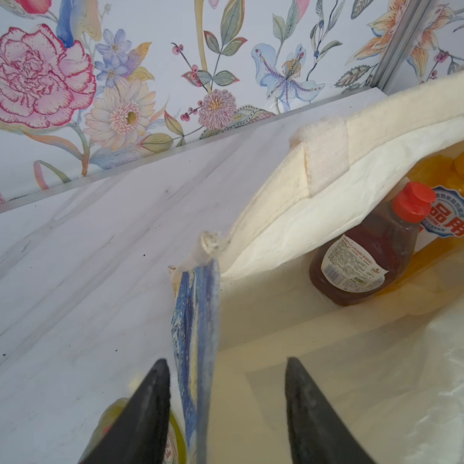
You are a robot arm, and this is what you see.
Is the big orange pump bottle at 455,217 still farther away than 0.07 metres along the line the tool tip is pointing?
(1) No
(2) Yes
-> 2
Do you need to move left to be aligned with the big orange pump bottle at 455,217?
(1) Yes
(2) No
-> 2
